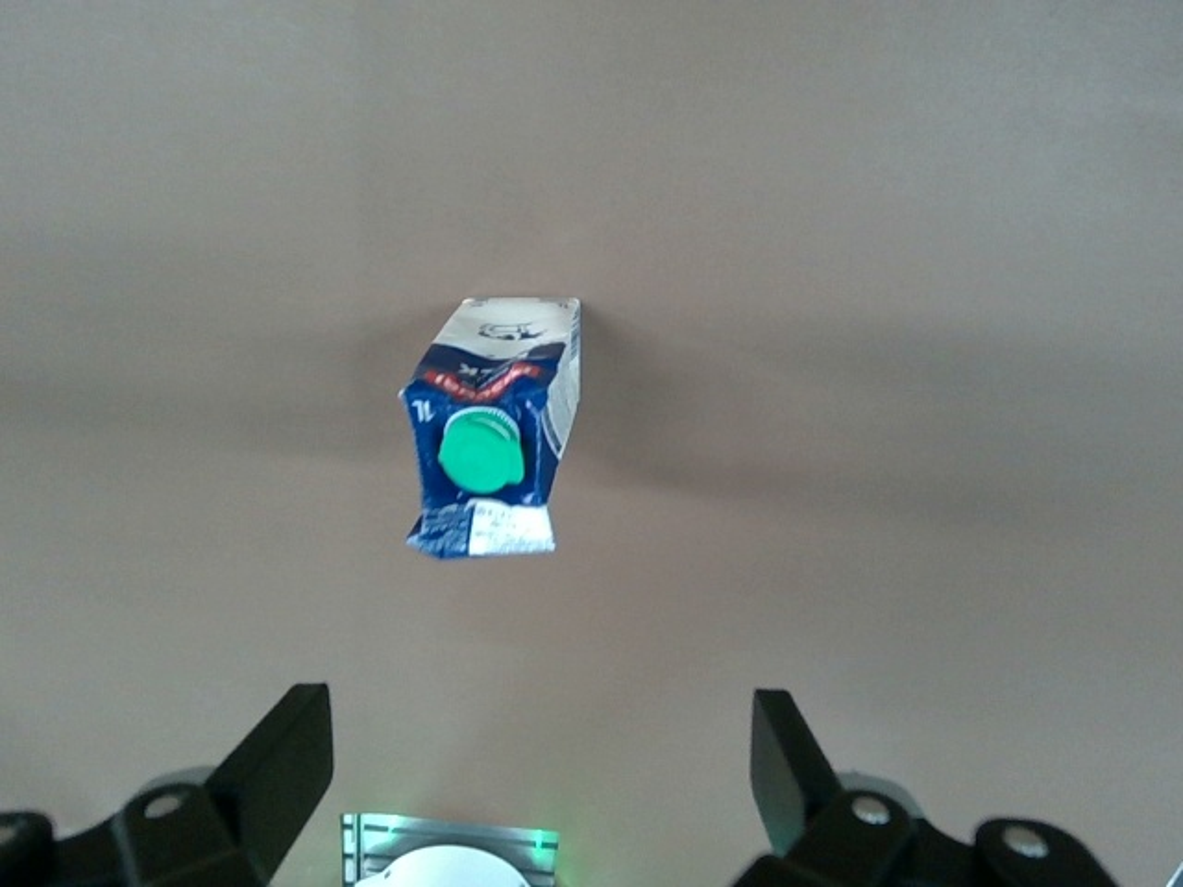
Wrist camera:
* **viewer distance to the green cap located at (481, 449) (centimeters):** 28.0
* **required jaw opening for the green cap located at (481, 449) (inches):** 1.3
